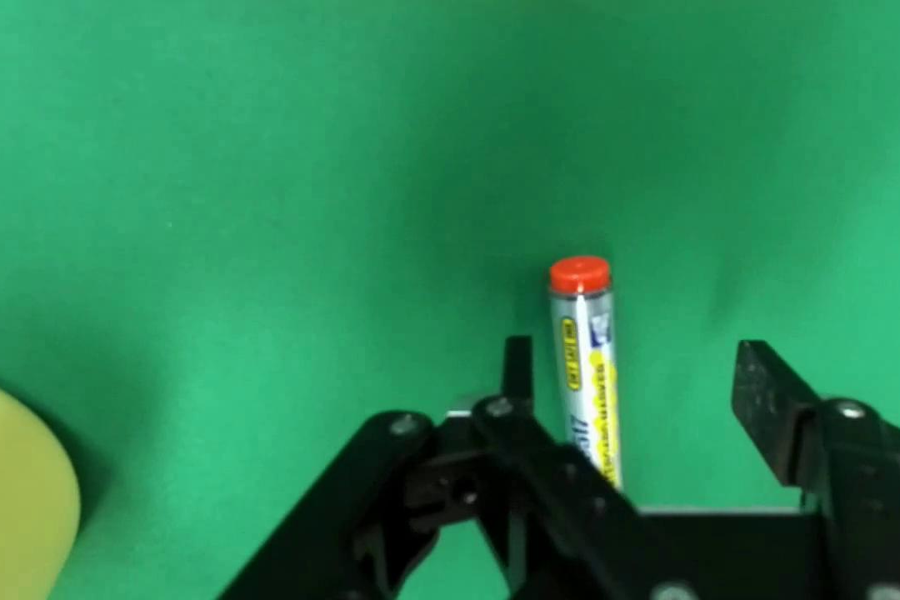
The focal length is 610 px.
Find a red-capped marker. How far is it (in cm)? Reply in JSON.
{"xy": [588, 376], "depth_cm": 17.9}
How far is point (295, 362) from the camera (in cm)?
17.3
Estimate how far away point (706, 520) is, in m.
0.095
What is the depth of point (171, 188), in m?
0.149
